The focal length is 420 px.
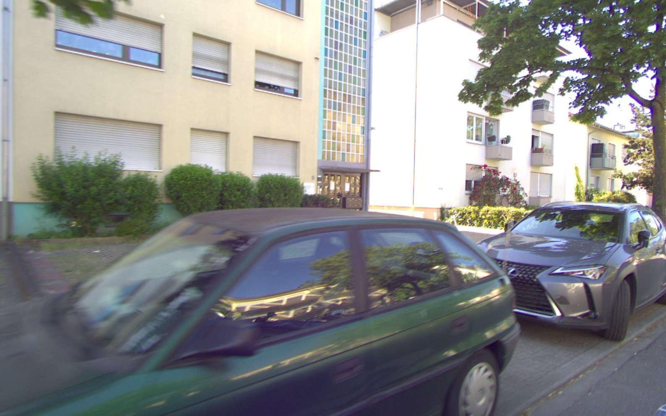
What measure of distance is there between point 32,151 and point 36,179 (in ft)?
2.24

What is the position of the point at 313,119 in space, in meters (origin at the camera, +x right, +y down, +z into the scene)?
(-0.72, -3.14, 15.30)

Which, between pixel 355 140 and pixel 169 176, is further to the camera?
pixel 355 140

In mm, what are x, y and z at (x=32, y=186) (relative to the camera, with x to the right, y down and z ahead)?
(-7188, -501, 10041)

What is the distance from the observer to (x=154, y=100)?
1172 centimetres

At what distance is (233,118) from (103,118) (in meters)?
3.66

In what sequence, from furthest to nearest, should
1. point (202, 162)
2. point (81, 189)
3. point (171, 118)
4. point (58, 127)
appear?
point (202, 162) → point (171, 118) → point (58, 127) → point (81, 189)

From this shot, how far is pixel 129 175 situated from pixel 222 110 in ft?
11.2

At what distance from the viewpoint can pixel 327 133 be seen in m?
15.8

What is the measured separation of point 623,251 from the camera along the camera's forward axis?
15.3 feet

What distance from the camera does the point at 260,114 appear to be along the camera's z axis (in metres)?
13.9

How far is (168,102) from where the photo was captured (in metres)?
12.0

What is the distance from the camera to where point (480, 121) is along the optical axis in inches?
961

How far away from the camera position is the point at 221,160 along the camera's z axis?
1329 cm

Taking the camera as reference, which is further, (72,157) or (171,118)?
(171,118)

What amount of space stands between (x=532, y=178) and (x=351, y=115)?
17.1m

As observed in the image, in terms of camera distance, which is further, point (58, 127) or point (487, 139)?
point (487, 139)

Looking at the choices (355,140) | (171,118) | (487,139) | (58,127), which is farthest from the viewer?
(487,139)

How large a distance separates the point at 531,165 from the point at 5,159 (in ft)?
90.9

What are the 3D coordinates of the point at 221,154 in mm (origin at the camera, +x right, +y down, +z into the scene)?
(-3539, -1657, 13294)

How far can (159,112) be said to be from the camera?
11829 millimetres

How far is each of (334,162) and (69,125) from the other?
340 inches

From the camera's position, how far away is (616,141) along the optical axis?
128 ft
